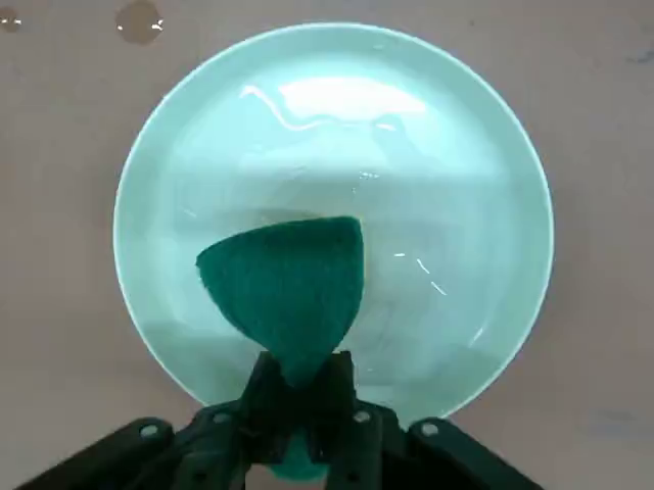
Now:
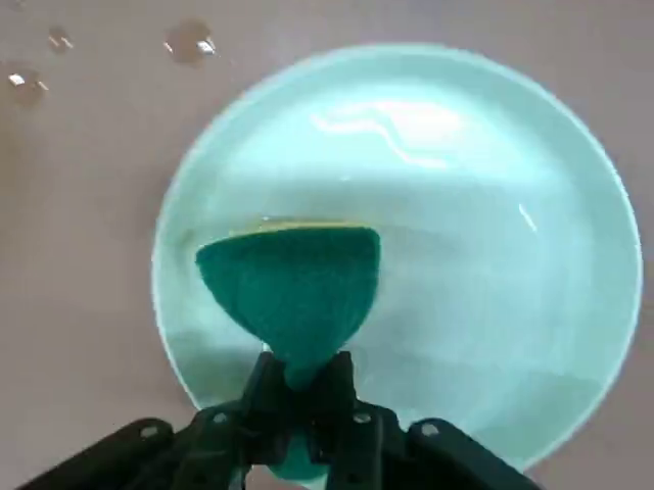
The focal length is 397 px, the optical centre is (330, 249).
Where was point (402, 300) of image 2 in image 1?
hidden
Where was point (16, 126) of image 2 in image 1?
out of view
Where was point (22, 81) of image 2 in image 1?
out of view
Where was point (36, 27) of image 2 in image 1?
out of view
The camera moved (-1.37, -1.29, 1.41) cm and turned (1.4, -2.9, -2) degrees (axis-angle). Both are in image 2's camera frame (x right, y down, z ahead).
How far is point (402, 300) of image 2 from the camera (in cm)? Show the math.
In image 1: hidden, so can't triangulate
Depth ≈ 16.8 cm
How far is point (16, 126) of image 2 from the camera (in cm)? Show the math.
In image 1: out of view, so can't triangulate
Depth ≈ 16.6 cm
